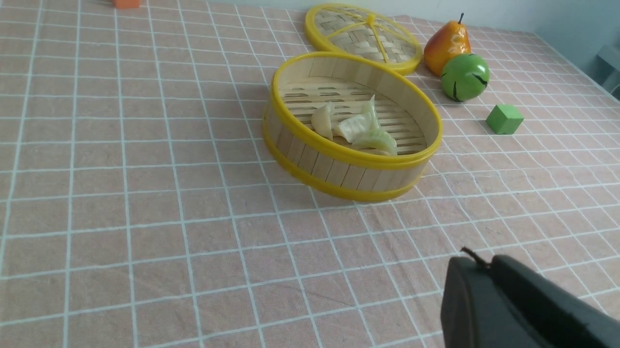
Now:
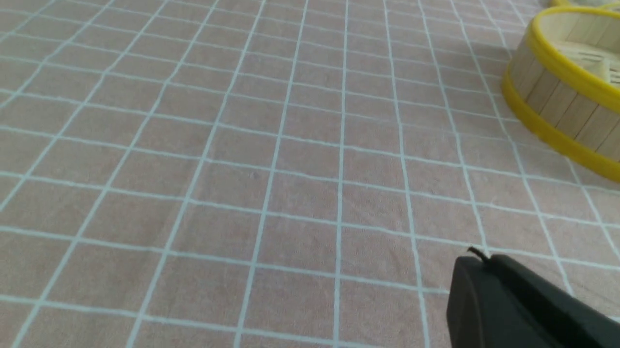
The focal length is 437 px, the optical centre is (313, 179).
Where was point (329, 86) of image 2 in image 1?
[110, 164]
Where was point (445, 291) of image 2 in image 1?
[220, 332]
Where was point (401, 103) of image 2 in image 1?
[178, 167]
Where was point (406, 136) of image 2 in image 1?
[184, 201]
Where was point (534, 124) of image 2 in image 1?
[282, 167]
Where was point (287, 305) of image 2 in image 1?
out of view
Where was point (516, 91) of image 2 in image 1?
[268, 140]
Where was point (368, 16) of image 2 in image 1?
[141, 73]
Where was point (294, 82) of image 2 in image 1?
[75, 168]
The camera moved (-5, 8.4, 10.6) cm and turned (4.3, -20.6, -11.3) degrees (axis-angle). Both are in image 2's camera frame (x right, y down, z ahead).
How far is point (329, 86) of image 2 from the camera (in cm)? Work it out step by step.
Same point in image 1: (110, 164)
Lens distortion: small
Without the rotation = (110, 164) rotated by (-4.3, 20.6, 11.3) degrees = (282, 176)
Disparity in y = 176 - 86 = 90 px
Pixels from centre = 176 - 179 = -3 px
Depth = (focal length · move down - pixels from centre · move ahead) / disparity = (437 · 8.4 - (-3) · 10.6) / 90 = (3670.8 - (-31.8)) / 90 = 3702.6 / 90 = 41.1 cm
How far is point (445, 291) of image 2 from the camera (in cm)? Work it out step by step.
Same point in image 1: (220, 332)
Lens distortion: small
Without the rotation = (220, 332) rotated by (-4.3, 20.6, 11.3) degrees = (346, 360)
Disparity in x = 346 - 445 = -99 px
Pixels from centre = 346 - 313 = 33 px
Depth = (focal length · move right - pixels from centre · move ahead) / disparity = (437 · (-5) - 33 · 10.6) / (-99) = (-2185 - 349.8) / (-99) = -2534.8 / (-99) = 25.6 cm
